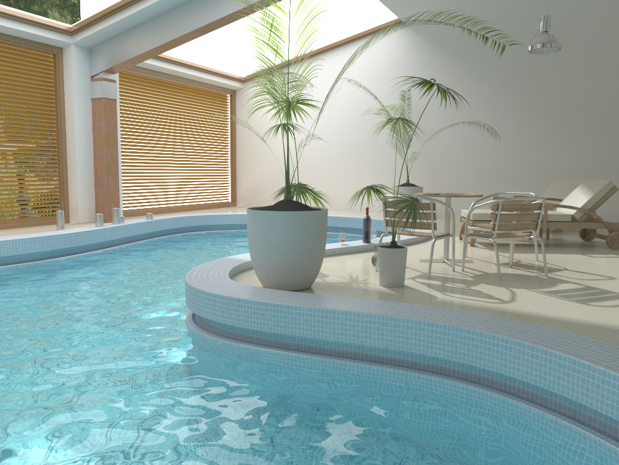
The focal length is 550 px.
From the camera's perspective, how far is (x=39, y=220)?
9129 millimetres

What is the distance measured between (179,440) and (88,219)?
26.6 feet

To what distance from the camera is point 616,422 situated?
8.22ft

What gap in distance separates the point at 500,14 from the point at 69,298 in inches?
397

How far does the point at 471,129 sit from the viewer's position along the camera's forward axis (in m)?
11.7

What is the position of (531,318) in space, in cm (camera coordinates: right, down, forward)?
(145, 56, 357)

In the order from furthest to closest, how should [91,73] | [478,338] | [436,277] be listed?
[91,73], [436,277], [478,338]

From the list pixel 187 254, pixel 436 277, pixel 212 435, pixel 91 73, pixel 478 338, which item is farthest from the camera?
pixel 91 73

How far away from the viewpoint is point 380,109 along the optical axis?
9.94 metres

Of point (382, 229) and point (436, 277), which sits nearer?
point (436, 277)

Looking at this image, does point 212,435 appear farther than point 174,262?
No

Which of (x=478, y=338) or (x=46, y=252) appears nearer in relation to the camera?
(x=478, y=338)

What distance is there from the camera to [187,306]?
169 inches

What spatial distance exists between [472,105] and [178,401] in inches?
408

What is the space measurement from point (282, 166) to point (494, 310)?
10.4 m

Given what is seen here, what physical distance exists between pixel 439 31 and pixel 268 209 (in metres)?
9.07

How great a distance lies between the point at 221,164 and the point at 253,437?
12154 millimetres

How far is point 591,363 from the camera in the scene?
2.51m

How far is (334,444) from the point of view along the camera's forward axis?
243 centimetres

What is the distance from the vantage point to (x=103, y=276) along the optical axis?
620 cm

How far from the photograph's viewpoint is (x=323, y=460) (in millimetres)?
2294

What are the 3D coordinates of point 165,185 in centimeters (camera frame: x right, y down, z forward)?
(-323, -105, 1226)

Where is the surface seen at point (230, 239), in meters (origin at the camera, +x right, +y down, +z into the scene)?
(-1.38, 0.13, 9.58)
